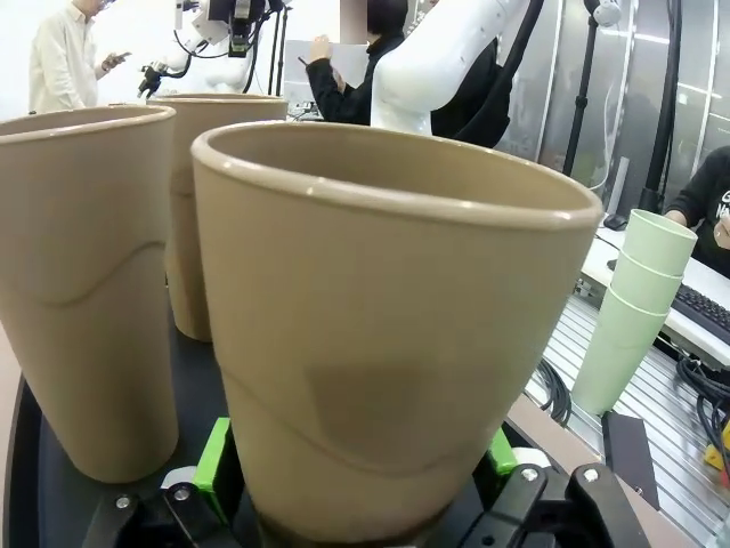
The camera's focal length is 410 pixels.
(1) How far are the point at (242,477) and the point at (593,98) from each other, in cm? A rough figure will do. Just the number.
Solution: 295
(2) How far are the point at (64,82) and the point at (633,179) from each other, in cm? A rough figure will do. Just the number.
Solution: 314
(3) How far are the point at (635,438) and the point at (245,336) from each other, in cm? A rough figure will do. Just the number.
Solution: 50
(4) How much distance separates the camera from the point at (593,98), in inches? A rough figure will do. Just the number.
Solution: 89
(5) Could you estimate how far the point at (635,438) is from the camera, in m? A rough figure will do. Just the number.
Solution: 0.39
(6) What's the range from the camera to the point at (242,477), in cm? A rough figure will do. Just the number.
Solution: 12
